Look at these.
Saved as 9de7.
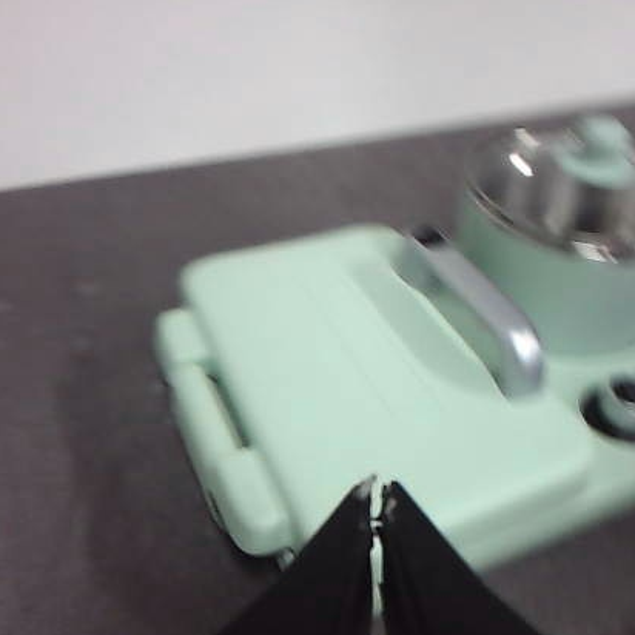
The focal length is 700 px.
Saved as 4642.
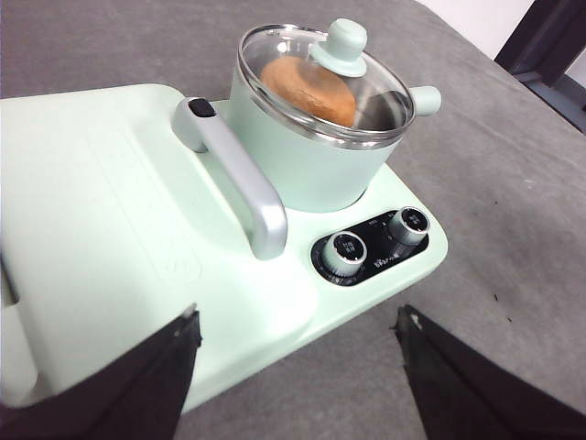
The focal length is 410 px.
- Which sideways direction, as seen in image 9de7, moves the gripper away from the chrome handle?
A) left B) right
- A
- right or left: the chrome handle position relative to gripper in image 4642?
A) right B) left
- B
